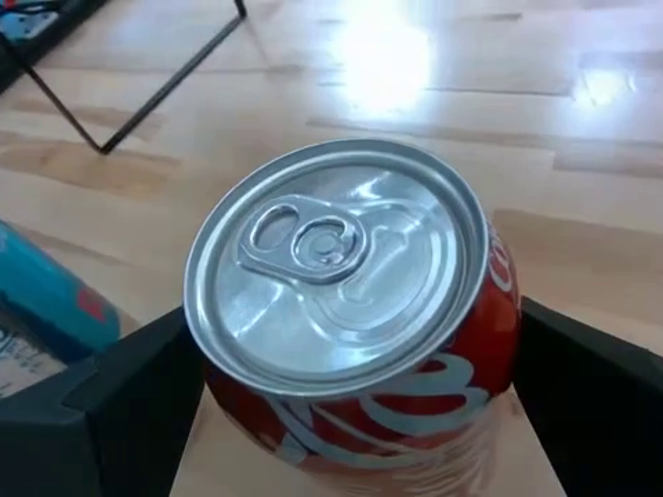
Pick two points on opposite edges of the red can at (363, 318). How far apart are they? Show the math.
Real span ≈ 6.2 cm
Edge pixels: (187, 318), (518, 318)
Span in pixels = 518 - 187 = 331 px
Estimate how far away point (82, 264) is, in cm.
26.4
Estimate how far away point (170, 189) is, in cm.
27.9
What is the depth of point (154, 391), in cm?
7.5
